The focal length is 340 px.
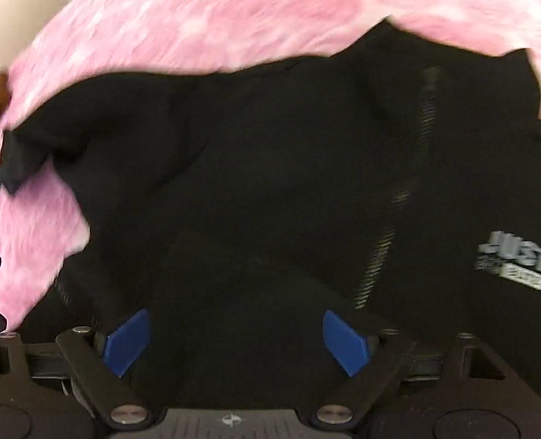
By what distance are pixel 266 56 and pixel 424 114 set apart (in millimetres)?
191

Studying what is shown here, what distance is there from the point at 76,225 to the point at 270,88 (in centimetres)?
23.8

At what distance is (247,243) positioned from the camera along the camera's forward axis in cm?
23.6

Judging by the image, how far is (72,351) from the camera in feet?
0.241

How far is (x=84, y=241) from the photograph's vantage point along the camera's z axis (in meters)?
0.306

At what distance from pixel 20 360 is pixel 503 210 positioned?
257mm

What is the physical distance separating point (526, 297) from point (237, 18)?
1.419 feet

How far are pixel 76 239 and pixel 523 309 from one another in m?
0.383

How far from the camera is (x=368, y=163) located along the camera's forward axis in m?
0.244

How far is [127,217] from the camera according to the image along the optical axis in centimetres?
29.0

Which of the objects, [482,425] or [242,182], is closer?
[482,425]

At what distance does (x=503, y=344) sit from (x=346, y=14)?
0.355 metres

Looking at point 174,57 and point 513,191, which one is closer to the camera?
point 513,191

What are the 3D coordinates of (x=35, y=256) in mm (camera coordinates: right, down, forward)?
(-269, 40, 334)

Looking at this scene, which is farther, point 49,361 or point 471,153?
point 471,153

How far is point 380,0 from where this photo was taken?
0.335 metres

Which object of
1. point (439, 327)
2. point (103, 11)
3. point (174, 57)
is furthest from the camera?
point (103, 11)

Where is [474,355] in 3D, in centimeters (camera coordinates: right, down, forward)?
(5.7, 3.5, 7.8)

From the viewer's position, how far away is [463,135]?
223mm

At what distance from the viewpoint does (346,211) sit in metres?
0.234

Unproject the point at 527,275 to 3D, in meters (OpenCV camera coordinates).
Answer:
(0.163, 0.031, 0.173)

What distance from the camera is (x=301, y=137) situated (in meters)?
0.270

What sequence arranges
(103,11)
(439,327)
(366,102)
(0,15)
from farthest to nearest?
(0,15) → (103,11) → (366,102) → (439,327)
